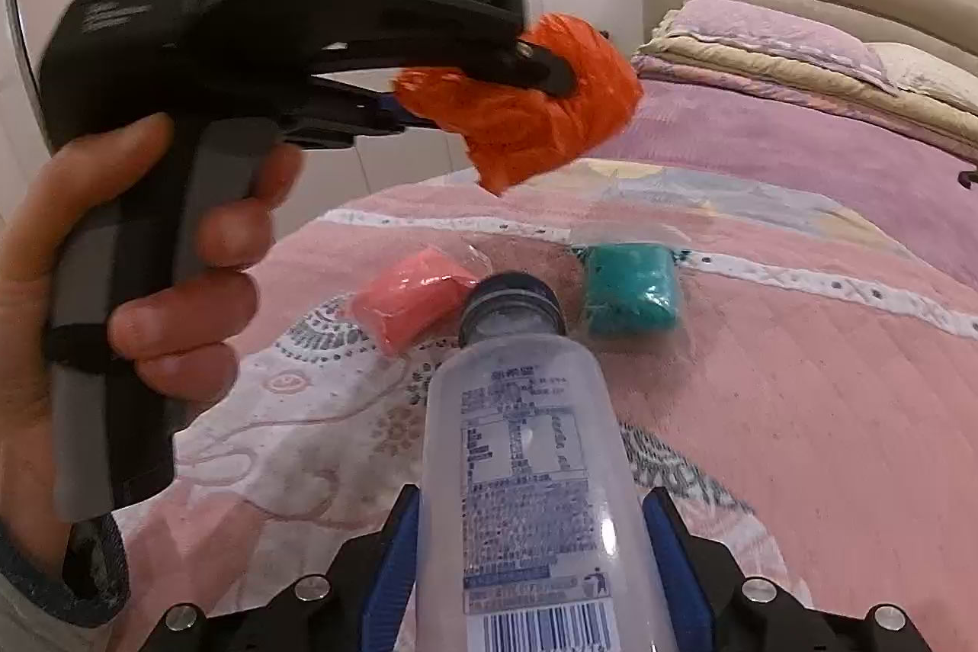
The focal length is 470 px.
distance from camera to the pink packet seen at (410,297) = 20 centimetres
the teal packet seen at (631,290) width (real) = 4 centimetres
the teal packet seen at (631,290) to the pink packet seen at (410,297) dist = 10 centimetres
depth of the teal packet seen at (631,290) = 18 centimetres
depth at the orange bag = 14 centimetres
